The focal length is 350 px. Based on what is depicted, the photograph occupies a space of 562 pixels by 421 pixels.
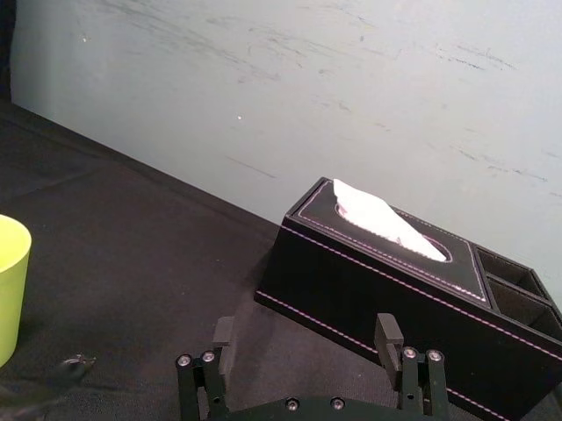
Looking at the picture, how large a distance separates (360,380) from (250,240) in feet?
0.632

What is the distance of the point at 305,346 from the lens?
0.966 ft

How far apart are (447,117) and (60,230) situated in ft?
1.873

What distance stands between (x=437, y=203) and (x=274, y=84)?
375mm

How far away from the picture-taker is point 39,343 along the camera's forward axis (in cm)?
22.5

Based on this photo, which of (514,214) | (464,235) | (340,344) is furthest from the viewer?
(464,235)

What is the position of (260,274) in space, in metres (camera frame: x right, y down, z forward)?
(-0.025, 0.060, 0.360)

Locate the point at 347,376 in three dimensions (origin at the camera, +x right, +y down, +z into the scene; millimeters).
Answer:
(51, 131, 280)

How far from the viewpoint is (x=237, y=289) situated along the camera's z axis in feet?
1.078

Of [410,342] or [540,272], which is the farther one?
[540,272]

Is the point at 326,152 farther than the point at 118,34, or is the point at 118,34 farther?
the point at 118,34

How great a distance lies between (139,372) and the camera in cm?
23.0

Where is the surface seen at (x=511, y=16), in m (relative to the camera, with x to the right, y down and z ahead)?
(0.329, -0.290, 0.497)

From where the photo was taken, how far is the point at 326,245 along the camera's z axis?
0.905ft

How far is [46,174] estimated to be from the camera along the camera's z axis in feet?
1.283

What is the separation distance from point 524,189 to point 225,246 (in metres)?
0.510

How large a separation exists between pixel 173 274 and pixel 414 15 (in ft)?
1.725

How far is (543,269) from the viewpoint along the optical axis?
0.611 metres

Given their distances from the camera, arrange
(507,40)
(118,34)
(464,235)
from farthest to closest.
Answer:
1. (118,34)
2. (464,235)
3. (507,40)

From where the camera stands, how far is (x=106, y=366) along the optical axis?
226mm

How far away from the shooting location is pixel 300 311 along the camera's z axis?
0.310 m

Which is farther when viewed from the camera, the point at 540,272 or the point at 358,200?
the point at 540,272

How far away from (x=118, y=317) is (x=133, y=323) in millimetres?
13
